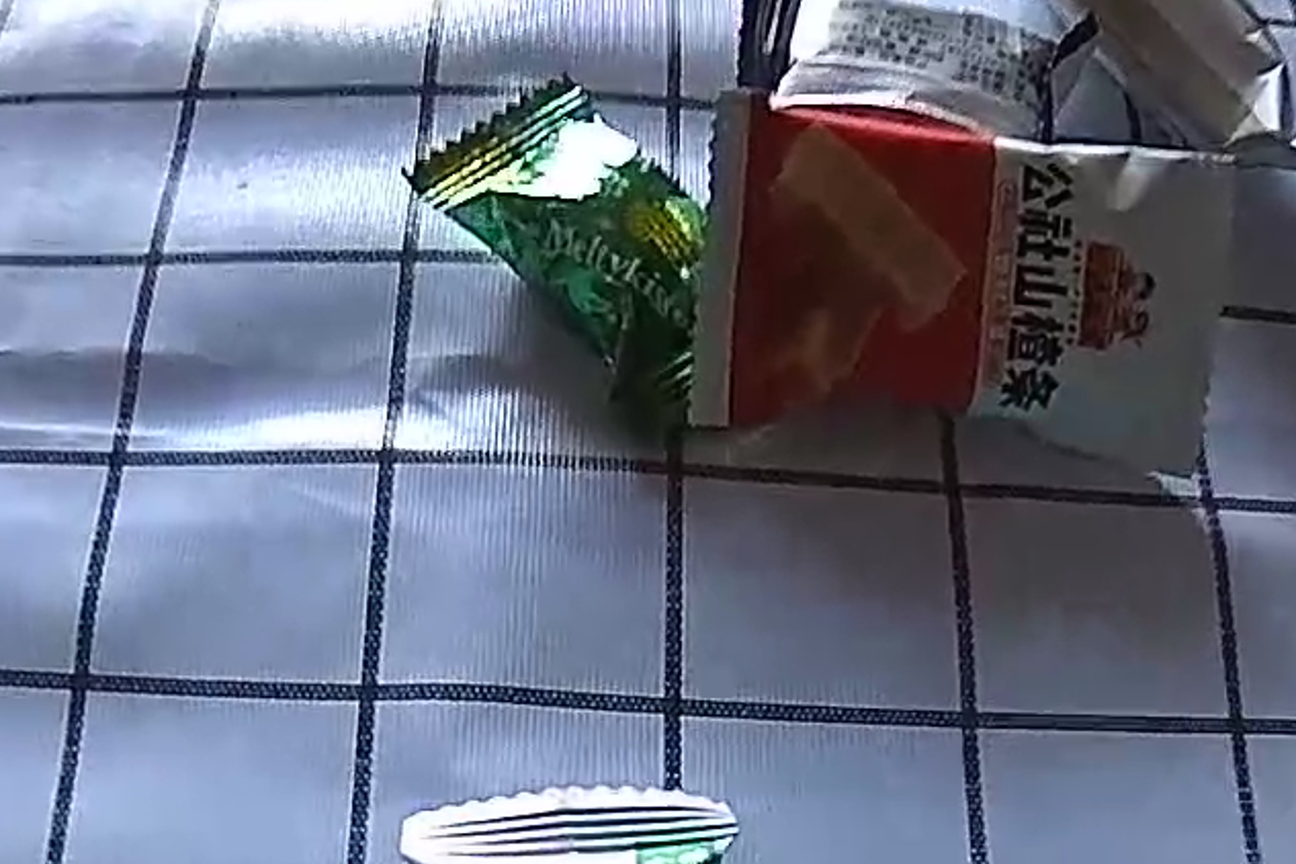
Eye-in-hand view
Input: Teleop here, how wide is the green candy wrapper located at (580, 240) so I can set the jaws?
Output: 2.6 cm
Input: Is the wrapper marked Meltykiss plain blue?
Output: No, the Meltykiss wrapper is mostly green with some gold.
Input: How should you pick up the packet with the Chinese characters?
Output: Pinch it gently by an edge.
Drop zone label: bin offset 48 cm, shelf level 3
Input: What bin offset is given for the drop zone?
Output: The bin offset is 48 cm.
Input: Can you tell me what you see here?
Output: Several snack packets, including a green one and a red-and-white one, are lying on a pale cloth with a dark grid pattern.
